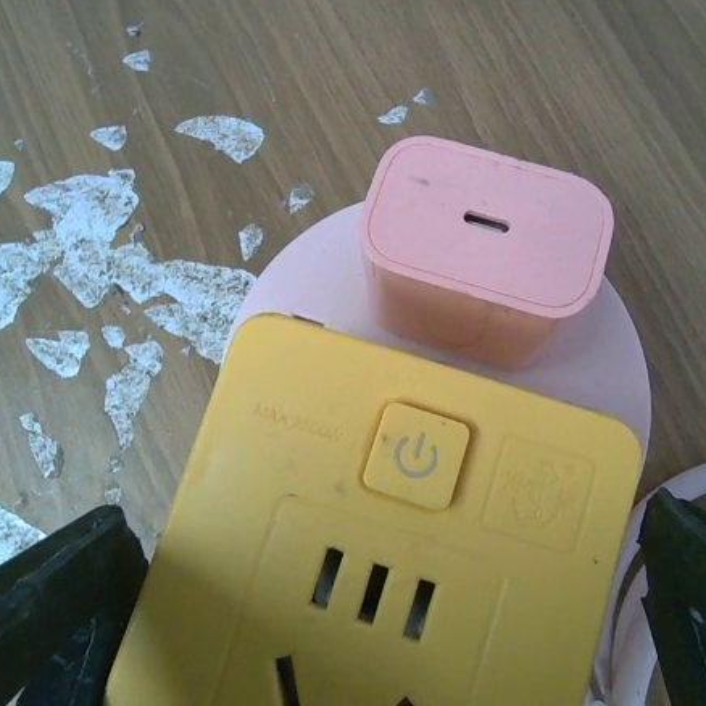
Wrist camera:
Query: Figure out the three-component gripper-frame offset to the yellow cube adapter. Reply in plain English.
Result: 0.0 in right, 0.5 in up and 0.4 in back in the gripper frame.
Query: What would it take, sideways and vertically, for the arm to point at the pink plug block? Reply in plain English.
Result: 0.6 in right and 1.4 in up.
Query: What's the approach-axis offset to the pink plug block from the fingertips? Reply in plain English.
Result: Looks like 1.2 in.
